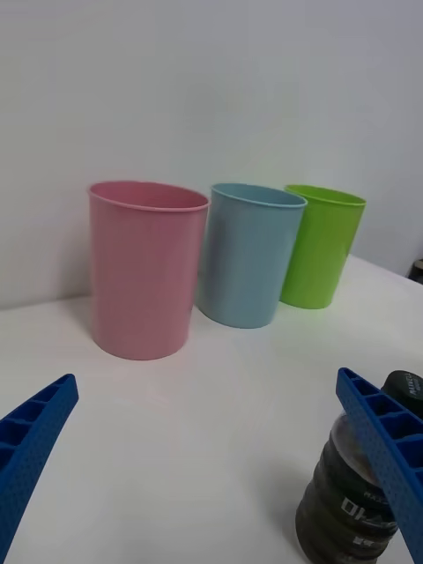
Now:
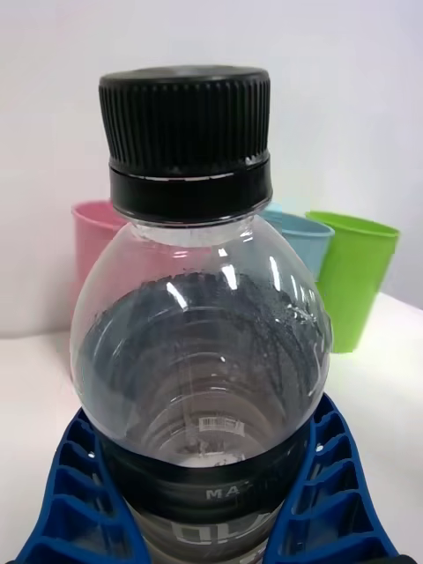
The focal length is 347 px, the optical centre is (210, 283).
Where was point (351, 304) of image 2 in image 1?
[324, 265]
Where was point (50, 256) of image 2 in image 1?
[63, 232]
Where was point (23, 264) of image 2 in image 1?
[40, 239]
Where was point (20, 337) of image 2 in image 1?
[40, 303]
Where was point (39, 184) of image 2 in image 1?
[51, 168]
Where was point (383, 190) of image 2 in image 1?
[356, 163]
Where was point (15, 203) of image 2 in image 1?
[32, 185]
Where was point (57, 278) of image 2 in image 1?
[69, 251]
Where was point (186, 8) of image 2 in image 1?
[173, 4]
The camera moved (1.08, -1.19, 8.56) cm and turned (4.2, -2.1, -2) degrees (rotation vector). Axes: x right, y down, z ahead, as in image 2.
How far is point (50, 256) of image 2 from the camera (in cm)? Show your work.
Same point in image 1: (63, 232)
Lens distortion: small
With the camera's turn undone = (63, 232) rotated by (-4.2, 2.1, 2) degrees = (80, 254)
Disparity in x = 80 - 50 = 30 px
Pixels from centre = 80 - 210 = -130 px
Depth = (focal length * move right - pixels from centre * move ahead) / disparity = (347 * 1.08 - (-130) * 8.56) / 30 = (374.76 - (-1112.8)) / 30 = 1487.56 / 30 = 49.6 cm
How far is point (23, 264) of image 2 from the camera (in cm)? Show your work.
Same point in image 1: (40, 239)
Lens distortion: small
With the camera's turn undone = (40, 239) rotated by (-4.2, 2.1, 2) degrees = (58, 260)
Disparity in x = 58 - 23 = 35 px
Pixels from centre = 58 - 210 = -152 px
Depth = (focal length * move right - pixels from centre * move ahead) / disparity = (347 * 1.08 - (-152) * 8.56) / 35 = (374.76 - (-1301.12)) / 35 = 1675.88 / 35 = 47.9 cm
